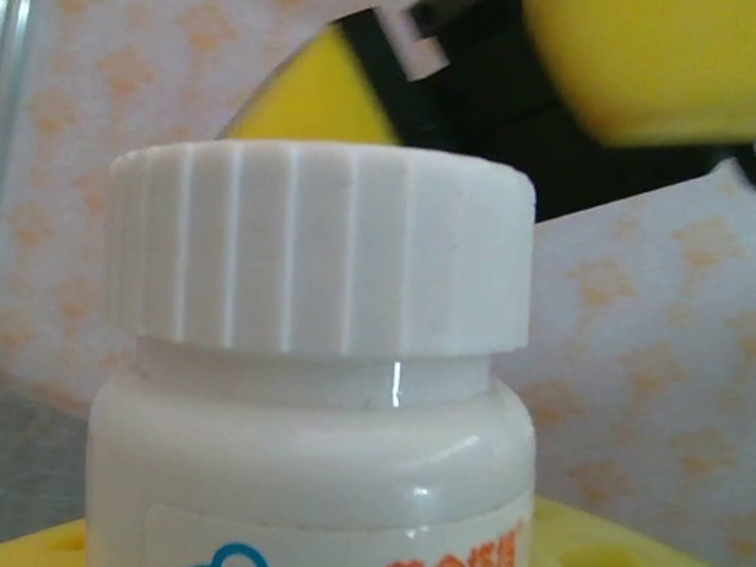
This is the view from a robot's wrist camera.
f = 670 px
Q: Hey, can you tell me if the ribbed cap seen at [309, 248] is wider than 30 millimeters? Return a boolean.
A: False
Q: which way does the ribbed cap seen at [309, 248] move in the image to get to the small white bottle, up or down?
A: Down
